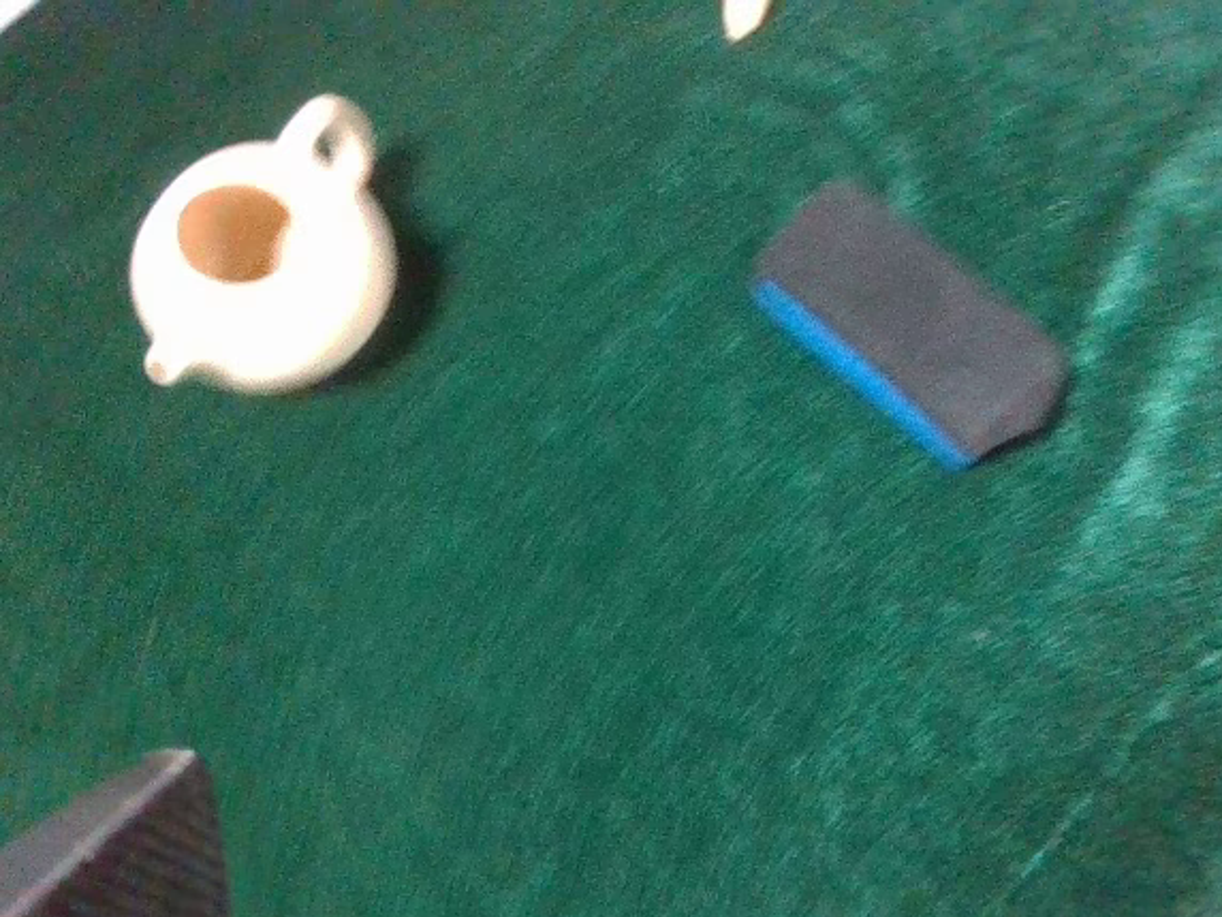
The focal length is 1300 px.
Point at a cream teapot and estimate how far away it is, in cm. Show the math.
Position in the image: (263, 259)
Endpoints: (130, 278), (388, 226)
Size in pixels = sqrt((388 - 130)**2 + (278 - 226)**2) = 263 px
Real size ~ 9.3 cm
Depth = focal length * real size / size in pixels = 1300 * 9.3 / 263 = 46.0 cm
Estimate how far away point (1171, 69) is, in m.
0.523
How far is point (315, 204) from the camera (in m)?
0.471
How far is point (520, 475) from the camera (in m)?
0.494
